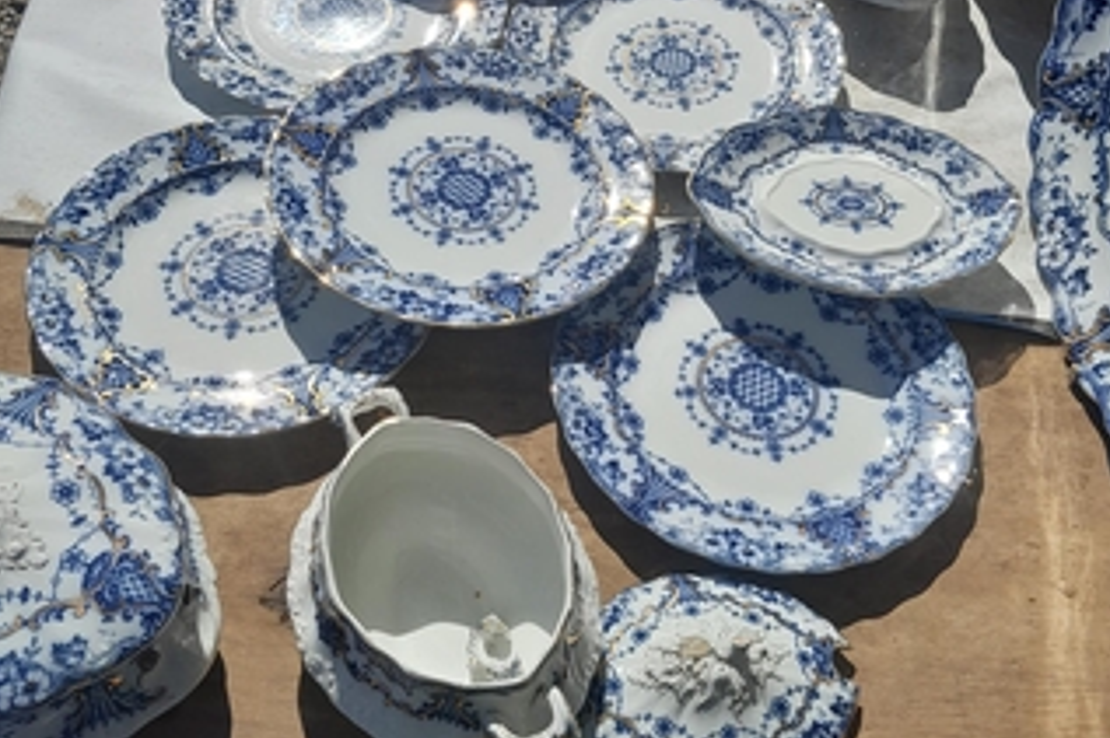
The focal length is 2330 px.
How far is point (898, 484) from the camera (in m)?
1.361
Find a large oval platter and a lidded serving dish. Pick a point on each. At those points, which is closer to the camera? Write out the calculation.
Large oval platter: pixel (761, 410), depth ≈ 139.6 cm
Lidded serving dish: pixel (57, 582), depth ≈ 117.8 cm
Depths: 117.8 < 139.6
Closer: lidded serving dish
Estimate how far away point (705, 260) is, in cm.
146.0
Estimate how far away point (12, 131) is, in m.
1.527
